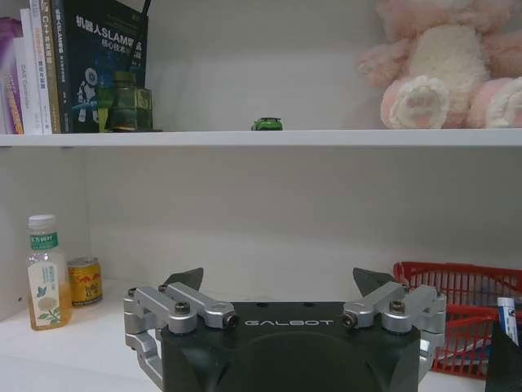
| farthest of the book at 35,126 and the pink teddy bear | The book. |
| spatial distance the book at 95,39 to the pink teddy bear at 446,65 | 23.1 inches. |
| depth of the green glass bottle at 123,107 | 23.2 inches. |
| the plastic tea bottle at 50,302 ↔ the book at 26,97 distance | 14.6 inches. |
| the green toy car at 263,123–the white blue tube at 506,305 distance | 15.5 inches. |
